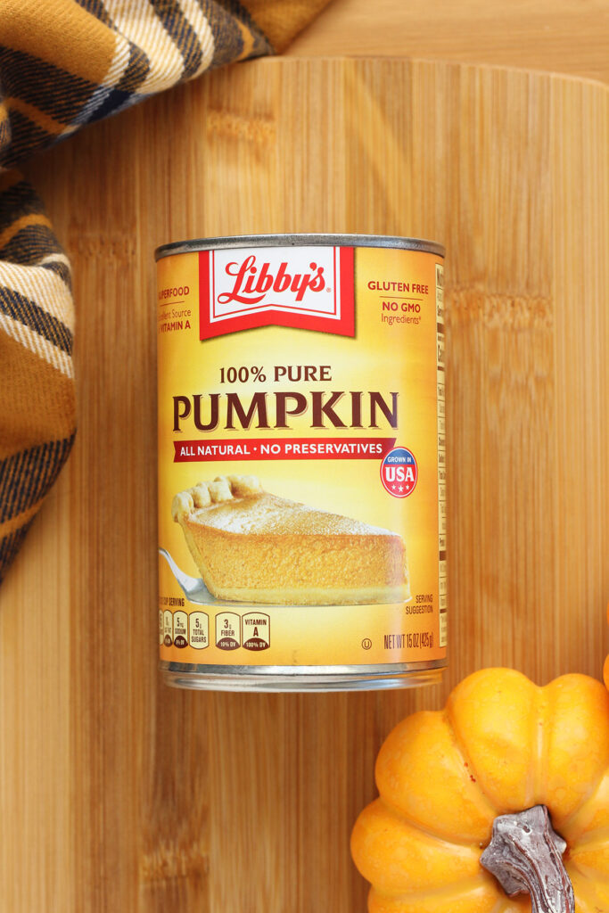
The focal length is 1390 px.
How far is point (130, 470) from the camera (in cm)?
41.0
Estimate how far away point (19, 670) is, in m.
0.406
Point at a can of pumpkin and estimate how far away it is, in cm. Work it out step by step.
Pixel: (302, 461)
Edge pixels: (299, 234), (302, 687)
Apparent size = √((302 − 299)² + (687 − 234)²) = 453 px
Real size ≈ 11.5 cm
Depth = focal length × real size / apparent size = 1390 × 11.5 / 453 = 35.3 cm
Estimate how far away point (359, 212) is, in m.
0.413
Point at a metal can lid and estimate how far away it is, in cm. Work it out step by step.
Pixel: (300, 242)
Edge pixels: (157, 248), (442, 244)
Apparent size = √((442 − 157)² + (248 − 244)²) = 285 px
Real size ≈ 7.3 cm
Depth = focal length × real size / apparent size = 1390 × 7.3 / 285 = 35.6 cm
